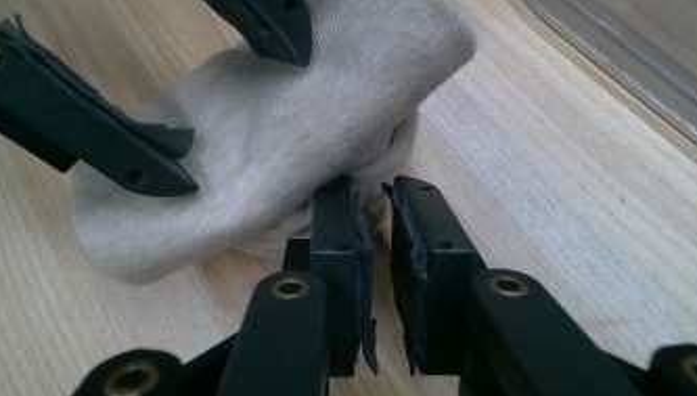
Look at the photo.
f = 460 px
<question>Which is nearer to us in this shot, pixel (432, 168) or pixel (214, 3)? Tell me briefly.</question>
<answer>Should be pixel (214, 3).</answer>
<question>the depth at pixel (59, 11)? Tell me briefly.</question>
<answer>Approximately 14.7 centimeters.</answer>
<question>Where along the depth axis is pixel (587, 32), counting from the camera? Tell me briefly.</question>
<answer>Looks like 13.1 centimeters.</answer>
<question>Is pixel (670, 174) at a shallower depth than pixel (352, 105)?</question>
<answer>no</answer>
<question>Any idea how far pixel (432, 168) is from pixel (670, 174)? Tell me briefly.</question>
<answer>Roughly 6.0 centimeters in a straight line.</answer>
<question>What's the camera's distance to pixel (367, 388)? Tell me briefly.</question>
<answer>About 10.5 centimeters from the camera.</answer>
